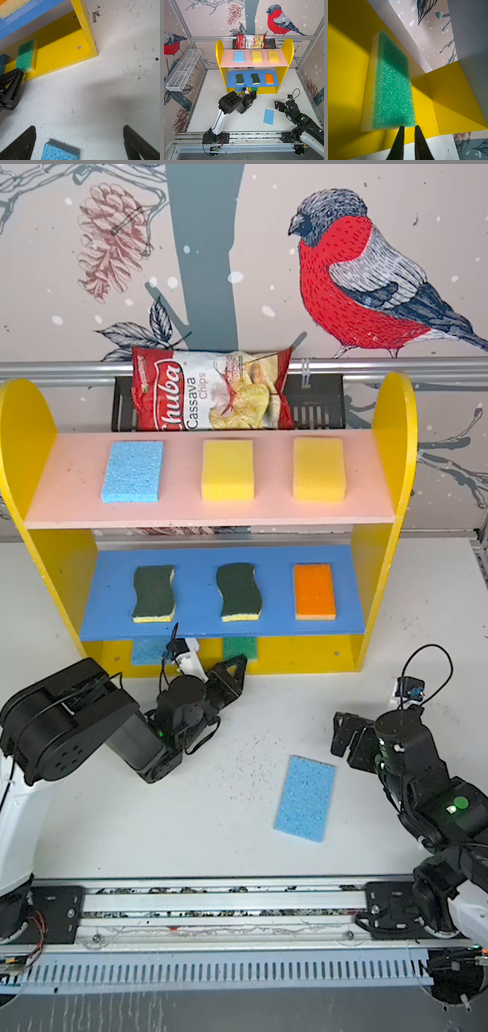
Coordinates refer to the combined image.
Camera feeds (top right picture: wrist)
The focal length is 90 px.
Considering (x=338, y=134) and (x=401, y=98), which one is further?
(x=401, y=98)

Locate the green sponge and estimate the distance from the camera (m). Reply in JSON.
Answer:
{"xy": [394, 89], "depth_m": 0.105}

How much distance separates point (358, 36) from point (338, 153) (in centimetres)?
10.7

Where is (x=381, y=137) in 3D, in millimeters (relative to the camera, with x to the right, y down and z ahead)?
(-27, 55, 95)

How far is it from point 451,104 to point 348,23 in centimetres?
29.2

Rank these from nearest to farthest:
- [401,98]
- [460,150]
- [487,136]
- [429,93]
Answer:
[401,98], [429,93], [487,136], [460,150]

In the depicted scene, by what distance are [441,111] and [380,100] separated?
24.7 centimetres

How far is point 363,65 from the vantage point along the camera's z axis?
102mm

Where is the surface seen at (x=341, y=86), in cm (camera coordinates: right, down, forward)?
(-5.5, 0.5, 7.6)

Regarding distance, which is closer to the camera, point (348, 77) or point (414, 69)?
point (348, 77)

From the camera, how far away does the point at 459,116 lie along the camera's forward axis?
253 mm

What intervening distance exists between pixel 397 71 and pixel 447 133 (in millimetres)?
236

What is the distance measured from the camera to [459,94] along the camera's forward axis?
268 millimetres

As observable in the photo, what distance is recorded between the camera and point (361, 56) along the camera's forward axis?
103mm

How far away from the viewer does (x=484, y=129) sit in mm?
217

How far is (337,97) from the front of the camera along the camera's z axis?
0.071 metres

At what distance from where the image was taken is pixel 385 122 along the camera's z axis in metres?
0.082

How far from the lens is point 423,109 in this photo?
0.218m
